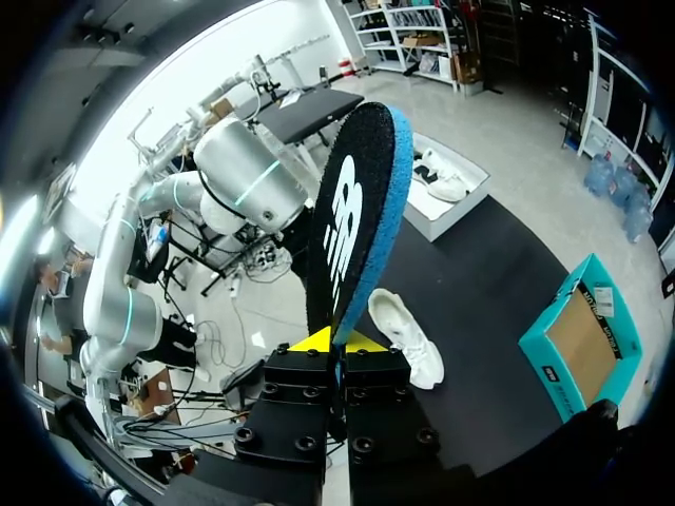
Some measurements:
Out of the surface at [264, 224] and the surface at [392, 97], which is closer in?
the surface at [264, 224]

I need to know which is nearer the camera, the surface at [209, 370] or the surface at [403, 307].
the surface at [403, 307]

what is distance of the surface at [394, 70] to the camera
329 cm

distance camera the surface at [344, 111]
141 cm

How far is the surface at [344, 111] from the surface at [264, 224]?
146 cm

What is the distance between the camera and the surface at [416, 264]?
63 cm

